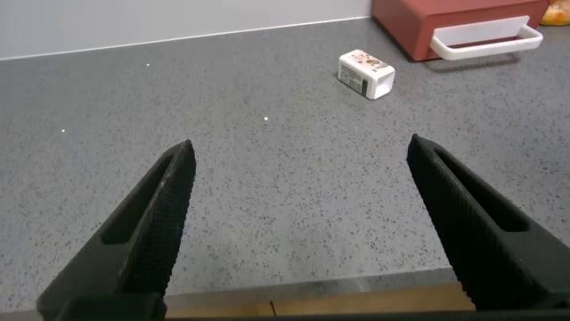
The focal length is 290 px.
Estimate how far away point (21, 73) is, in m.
0.566
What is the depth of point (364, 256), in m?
0.263
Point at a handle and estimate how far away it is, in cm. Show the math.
Position in the image: (503, 28)
Opposite edges: (430, 46), (537, 31)
Size in pixels = sqrt((537 - 430)**2 + (46 - 31)**2) = 108 px
Real size ~ 15.6 cm
Depth = focal length * real size / size in pixels = 290 * 15.6 / 108 = 41.9 cm
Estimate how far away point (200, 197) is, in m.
0.320
